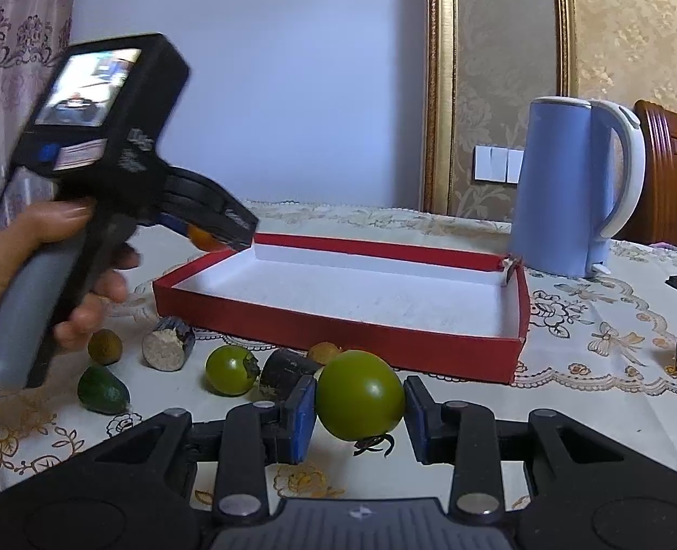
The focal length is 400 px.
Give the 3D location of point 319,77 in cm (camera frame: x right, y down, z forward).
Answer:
(-5.9, -55.4, 104.4)

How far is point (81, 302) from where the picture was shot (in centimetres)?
17.5

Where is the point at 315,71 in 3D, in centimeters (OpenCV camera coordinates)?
(-7.0, -57.2, 104.0)

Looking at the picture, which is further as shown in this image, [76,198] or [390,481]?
[390,481]

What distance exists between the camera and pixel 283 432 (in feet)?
0.307

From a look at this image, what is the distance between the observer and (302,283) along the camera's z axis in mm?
428

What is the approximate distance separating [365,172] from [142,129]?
98.6cm

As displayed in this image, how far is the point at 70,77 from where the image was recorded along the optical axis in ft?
0.520

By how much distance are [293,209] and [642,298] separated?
0.644 m

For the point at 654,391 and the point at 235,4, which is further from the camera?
the point at 235,4

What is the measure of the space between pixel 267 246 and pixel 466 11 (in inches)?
33.42

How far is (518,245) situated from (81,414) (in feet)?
1.729

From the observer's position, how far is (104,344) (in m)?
0.268

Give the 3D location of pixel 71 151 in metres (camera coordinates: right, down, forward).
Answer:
(-0.121, -0.056, 0.148)

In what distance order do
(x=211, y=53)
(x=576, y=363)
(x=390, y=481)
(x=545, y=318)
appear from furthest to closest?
(x=211, y=53) → (x=545, y=318) → (x=576, y=363) → (x=390, y=481)

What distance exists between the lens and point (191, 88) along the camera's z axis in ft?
3.580

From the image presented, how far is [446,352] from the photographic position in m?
0.261

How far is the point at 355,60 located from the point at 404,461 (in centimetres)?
107.4

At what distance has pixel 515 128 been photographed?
93.0 cm

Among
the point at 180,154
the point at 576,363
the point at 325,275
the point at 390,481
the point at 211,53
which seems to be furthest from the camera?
the point at 180,154

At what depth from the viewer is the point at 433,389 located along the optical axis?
258mm

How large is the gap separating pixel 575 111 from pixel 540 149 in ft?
0.236

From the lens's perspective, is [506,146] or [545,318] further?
[506,146]
